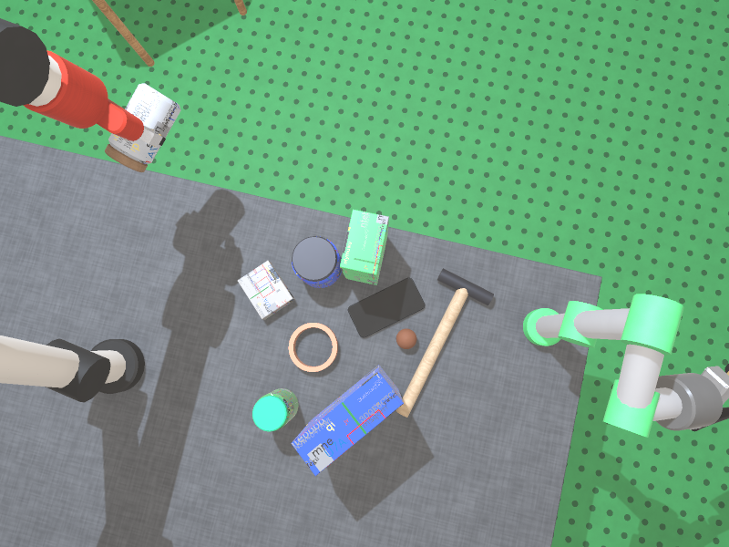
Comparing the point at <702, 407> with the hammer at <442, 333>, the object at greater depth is the hammer at <442, 333>.
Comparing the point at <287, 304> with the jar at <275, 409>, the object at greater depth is the point at <287, 304>.
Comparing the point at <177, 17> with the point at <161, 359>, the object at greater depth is the point at <177, 17>.
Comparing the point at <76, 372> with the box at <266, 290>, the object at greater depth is the box at <266, 290>.
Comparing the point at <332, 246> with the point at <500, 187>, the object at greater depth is the point at <500, 187>.
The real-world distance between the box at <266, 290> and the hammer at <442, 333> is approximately 35 cm.
